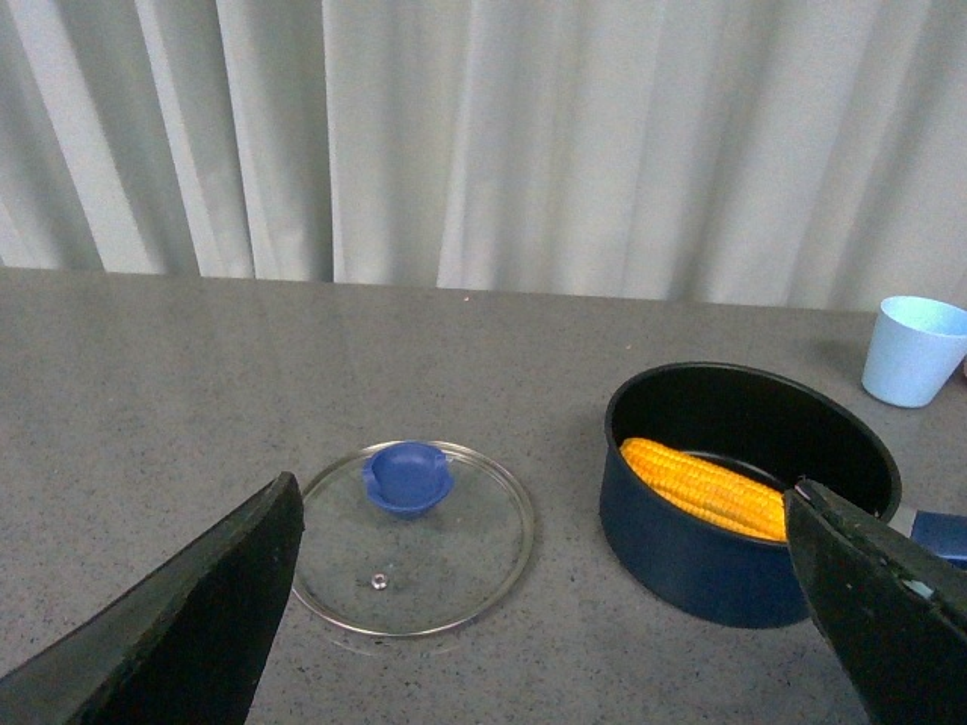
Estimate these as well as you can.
| remaining TCP advance to the corn at pixel column 727, row 499 | 20 cm. |
| the corn at pixel column 727, row 499 horizontal offset from tool tip | 14 cm right. |
| in-hand camera vertical offset from the tool axis to the corn at pixel column 727, row 499 | 18 cm down. |
